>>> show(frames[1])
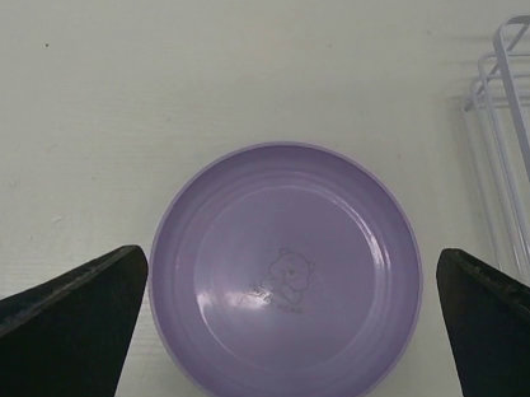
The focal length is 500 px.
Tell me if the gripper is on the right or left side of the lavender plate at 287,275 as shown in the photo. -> Right
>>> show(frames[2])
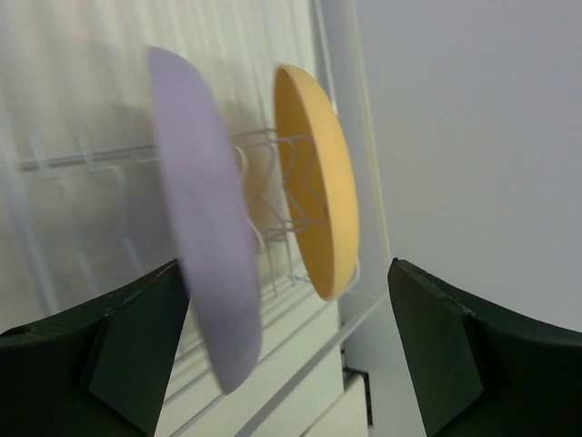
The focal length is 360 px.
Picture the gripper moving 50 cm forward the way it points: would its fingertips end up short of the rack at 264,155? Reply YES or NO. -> NO
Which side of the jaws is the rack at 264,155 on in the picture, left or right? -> Left
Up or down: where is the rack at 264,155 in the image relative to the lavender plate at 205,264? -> Up
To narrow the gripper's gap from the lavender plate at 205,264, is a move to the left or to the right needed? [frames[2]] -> Left
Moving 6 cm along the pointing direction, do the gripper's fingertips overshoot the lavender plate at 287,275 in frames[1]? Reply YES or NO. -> NO
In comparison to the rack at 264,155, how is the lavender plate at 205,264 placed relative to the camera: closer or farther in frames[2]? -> Closer
